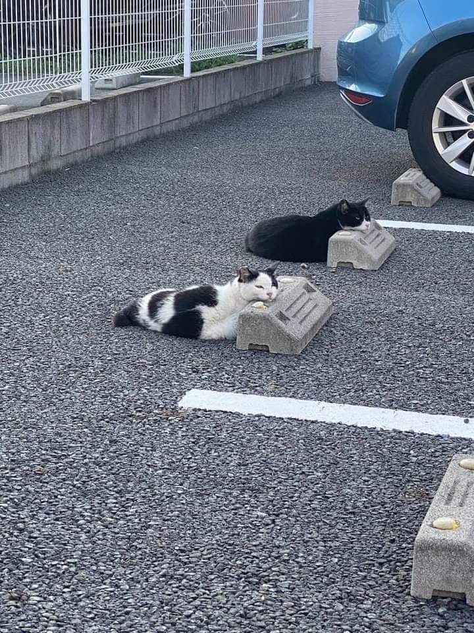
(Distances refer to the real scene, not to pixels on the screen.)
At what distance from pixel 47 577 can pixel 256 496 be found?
0.72 m

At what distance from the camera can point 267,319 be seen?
4363 millimetres

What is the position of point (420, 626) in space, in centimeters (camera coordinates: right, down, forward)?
(43, 73, 251)

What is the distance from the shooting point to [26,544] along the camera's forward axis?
2.83m

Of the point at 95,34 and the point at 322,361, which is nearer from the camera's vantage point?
the point at 322,361

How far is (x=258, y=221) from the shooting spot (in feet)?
23.0

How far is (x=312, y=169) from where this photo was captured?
8.99 metres

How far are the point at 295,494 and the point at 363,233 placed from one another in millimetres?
2972

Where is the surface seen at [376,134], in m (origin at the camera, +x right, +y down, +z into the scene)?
(1.45, -1.89, 11.05)

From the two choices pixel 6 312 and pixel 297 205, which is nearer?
pixel 6 312

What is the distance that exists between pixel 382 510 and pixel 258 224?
3268 mm

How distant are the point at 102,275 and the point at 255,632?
3326 millimetres

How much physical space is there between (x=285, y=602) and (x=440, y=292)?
308cm

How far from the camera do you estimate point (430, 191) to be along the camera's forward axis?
24.7 ft

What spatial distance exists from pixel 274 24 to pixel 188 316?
10891 mm

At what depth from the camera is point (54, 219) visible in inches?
271

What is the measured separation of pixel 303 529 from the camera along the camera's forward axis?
2.96 metres

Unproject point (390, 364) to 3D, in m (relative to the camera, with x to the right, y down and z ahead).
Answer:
(0.62, 0.19, 4.32)

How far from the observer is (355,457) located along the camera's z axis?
3414mm

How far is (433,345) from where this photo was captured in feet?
14.9

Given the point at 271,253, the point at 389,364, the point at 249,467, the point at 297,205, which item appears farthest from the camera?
the point at 297,205

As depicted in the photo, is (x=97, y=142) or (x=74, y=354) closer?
(x=74, y=354)

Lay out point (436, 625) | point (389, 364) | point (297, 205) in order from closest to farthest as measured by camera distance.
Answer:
point (436, 625) → point (389, 364) → point (297, 205)
